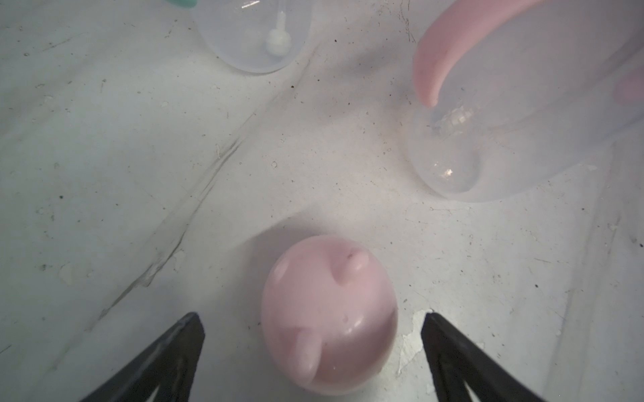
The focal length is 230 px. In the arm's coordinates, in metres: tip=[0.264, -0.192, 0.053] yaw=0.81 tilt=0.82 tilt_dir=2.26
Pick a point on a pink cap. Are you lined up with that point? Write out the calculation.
Pink cap: at (327, 312)
Going straight down, the gripper lands at: (316, 326)
Gap right in the picture ≈ 0.002 m
Gap up in the picture ≈ 0.006 m
Picture right, in the arm's axes = (cos(yaw), sin(yaw)) = (cos(0.81), sin(0.81)) = (0.689, 0.724)
Picture up, in the arm's axes = (-sin(yaw), cos(yaw)) = (-0.724, 0.689)
Move = gap right * picture right + gap up * picture up = 0.002 * (0.689, 0.724) + 0.006 * (-0.724, 0.689) = (-0.003, 0.006) m
Goal = tip + move = (0.264, -0.192) + (-0.003, 0.006) = (0.261, -0.186) m
Length of the move = sqrt((-0.003)^2 + 0.006^2) = 0.007 m
Lined up (within 0.02 m)? 0.007 < 0.02, so yes
